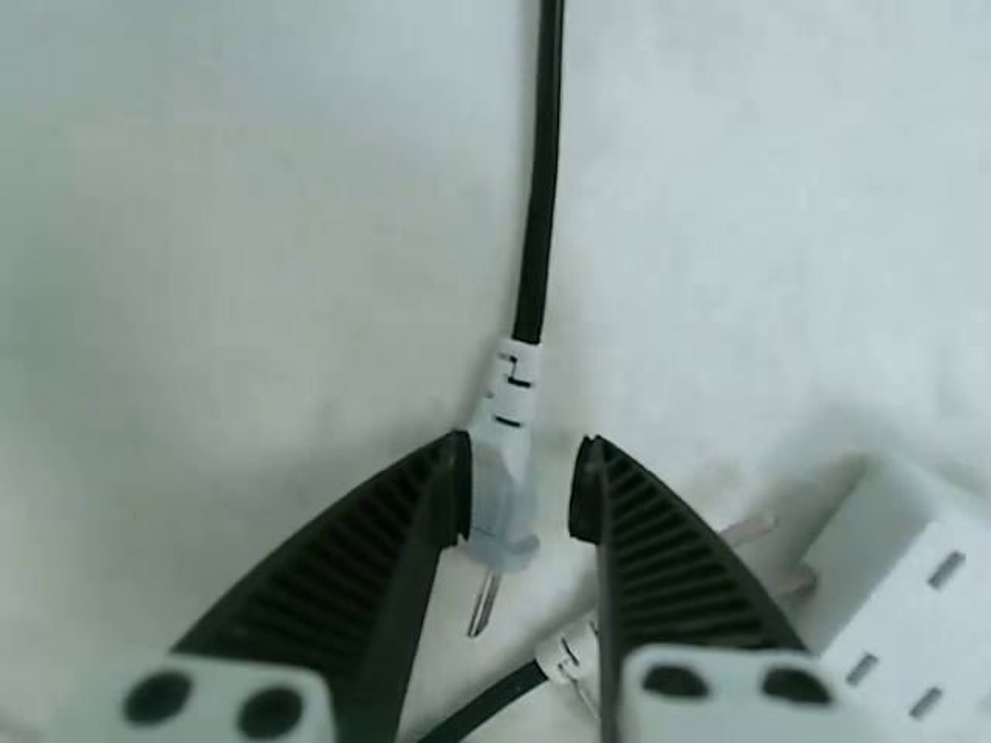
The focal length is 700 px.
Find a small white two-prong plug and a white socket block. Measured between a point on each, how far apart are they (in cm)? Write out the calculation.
Small white two-prong plug: at (504, 466), depth ~ 14.0 cm
White socket block: at (914, 581), depth ~ 12.2 cm
Difference in the image plane ~ 7.3 cm
Depth difference = 14.0 - 12.2 = 1.8 cm
Distance = sqrt(difference in the image plane**2 + depth difference**2) = sqrt(7.3**2 + 1.8**2) = 7.5 cm
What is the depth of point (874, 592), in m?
0.124
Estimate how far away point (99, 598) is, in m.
0.165
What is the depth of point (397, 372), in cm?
14.2
